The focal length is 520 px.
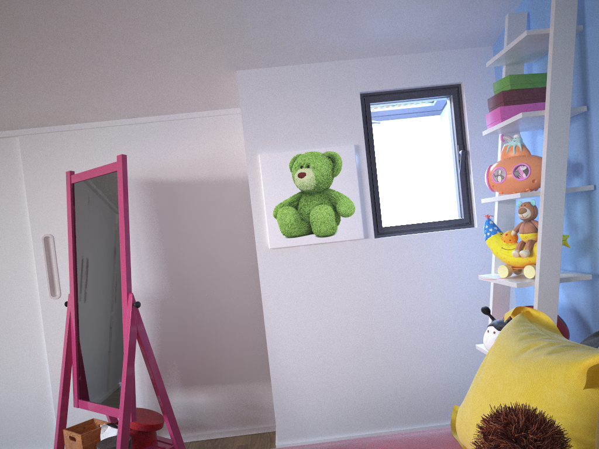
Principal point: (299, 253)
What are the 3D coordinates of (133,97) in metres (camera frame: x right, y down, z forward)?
(-0.81, -0.76, 2.53)

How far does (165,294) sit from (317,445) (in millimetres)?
1512

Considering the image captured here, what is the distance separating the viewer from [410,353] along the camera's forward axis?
2.48 m

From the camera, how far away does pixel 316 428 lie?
248 cm

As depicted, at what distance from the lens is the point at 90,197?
2.40 metres

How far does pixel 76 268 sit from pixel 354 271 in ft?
4.36

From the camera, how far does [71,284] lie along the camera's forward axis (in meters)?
2.50

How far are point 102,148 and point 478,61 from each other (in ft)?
6.38

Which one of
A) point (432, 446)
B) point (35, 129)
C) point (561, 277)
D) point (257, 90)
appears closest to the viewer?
point (432, 446)

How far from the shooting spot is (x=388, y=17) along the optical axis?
84.1 inches

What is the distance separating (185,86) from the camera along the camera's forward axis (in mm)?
2484

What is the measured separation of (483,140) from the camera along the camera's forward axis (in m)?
2.46

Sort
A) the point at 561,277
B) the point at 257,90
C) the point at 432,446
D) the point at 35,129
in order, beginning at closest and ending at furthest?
the point at 432,446
the point at 561,277
the point at 257,90
the point at 35,129

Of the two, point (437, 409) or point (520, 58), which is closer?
point (520, 58)

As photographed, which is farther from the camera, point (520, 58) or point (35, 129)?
point (35, 129)

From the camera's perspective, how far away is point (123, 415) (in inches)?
83.6

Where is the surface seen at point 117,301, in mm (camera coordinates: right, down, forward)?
(-794, 214, 2263)

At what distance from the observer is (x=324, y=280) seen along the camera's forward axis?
2.45 metres

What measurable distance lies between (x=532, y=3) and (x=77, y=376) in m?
2.57

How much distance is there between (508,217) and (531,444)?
5.01 feet

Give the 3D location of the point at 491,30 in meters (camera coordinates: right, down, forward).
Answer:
(0.86, -0.99, 2.31)

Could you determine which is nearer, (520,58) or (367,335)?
(520,58)

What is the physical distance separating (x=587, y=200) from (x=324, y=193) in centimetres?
108
